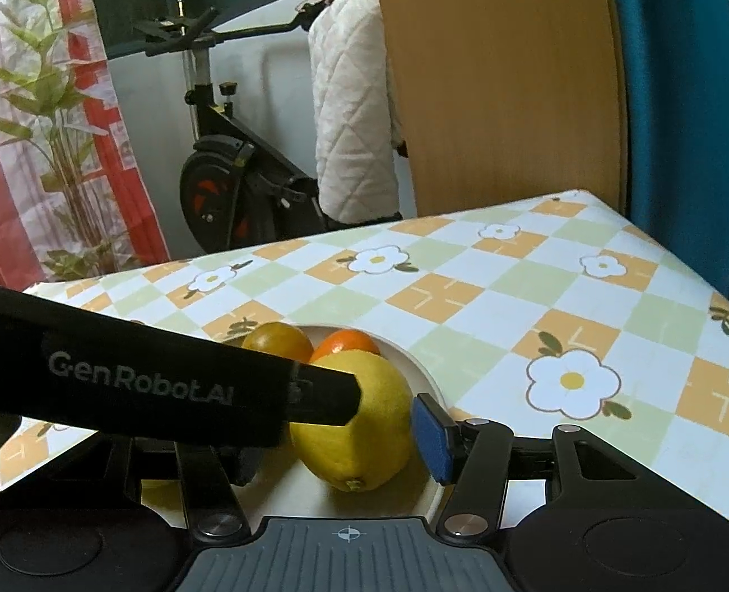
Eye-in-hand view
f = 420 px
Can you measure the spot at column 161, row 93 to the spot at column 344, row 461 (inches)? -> The spot at column 344, row 461 lies at a distance from the spot at column 161, row 93 of about 65.8 in.
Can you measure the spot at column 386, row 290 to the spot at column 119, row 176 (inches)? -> The spot at column 119, row 176 lies at a distance from the spot at column 386, row 290 of about 40.0 in.
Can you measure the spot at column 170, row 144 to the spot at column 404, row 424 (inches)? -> The spot at column 404, row 424 lies at a distance from the spot at column 170, row 144 of about 64.4 in.
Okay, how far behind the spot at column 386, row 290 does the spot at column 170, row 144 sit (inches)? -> Relative to the camera, the spot at column 170, row 144 is deeper than the spot at column 386, row 290 by 43.4 in.
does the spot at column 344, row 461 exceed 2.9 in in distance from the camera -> yep
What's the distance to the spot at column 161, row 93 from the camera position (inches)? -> The camera's distance to the spot at column 161, row 93 comes out to 53.2 in.
